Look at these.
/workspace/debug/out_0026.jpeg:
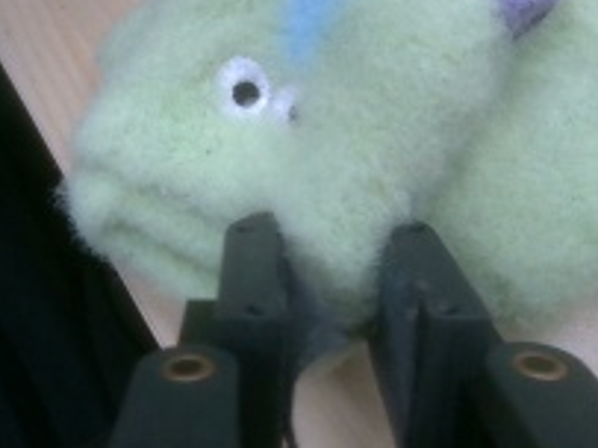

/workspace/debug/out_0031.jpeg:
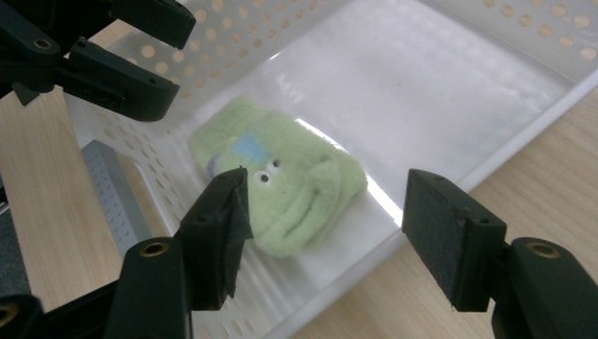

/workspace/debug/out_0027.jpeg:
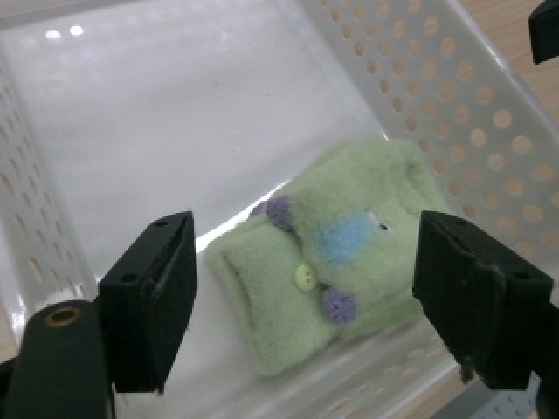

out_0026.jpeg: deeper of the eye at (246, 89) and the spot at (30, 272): the spot at (30, 272)
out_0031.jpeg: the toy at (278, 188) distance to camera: 7 inches
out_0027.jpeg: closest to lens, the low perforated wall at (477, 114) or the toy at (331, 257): the toy
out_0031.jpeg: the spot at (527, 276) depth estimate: 2 inches
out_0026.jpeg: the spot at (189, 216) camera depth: 4 inches
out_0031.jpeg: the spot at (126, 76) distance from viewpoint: 5 inches
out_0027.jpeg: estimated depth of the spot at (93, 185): 8 inches
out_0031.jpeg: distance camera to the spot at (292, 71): 11 inches
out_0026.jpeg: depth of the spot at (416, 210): 4 inches
